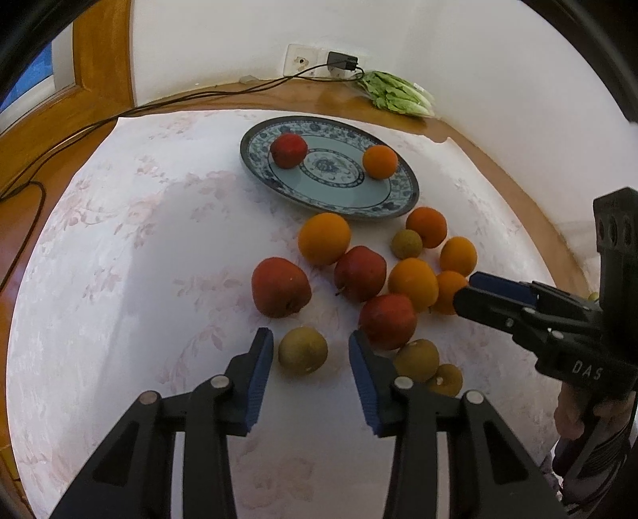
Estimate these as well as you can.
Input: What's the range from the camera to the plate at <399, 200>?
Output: ~20.8 centimeters.
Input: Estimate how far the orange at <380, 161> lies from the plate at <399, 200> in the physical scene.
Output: ~4.1 centimeters.
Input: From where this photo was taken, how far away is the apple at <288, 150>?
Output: ~18.7 centimeters.
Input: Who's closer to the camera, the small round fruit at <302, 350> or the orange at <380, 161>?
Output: The small round fruit.
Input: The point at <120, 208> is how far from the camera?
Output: ~15.1 centimeters.
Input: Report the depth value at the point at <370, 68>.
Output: ~52.5 centimeters.
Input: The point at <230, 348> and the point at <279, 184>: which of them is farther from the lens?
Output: The point at <279, 184>.
